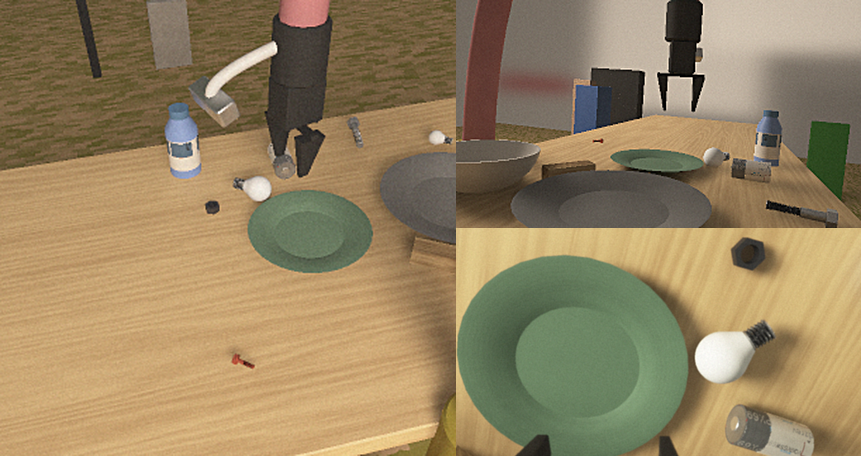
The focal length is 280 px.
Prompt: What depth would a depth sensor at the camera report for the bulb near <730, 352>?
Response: about 0.19m

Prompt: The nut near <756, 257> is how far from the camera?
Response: about 0.19m

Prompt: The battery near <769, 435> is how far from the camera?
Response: about 0.22m

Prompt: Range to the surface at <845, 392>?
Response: about 0.25m

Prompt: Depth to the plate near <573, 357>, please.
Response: about 0.22m

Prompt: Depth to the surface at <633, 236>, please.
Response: about 0.19m

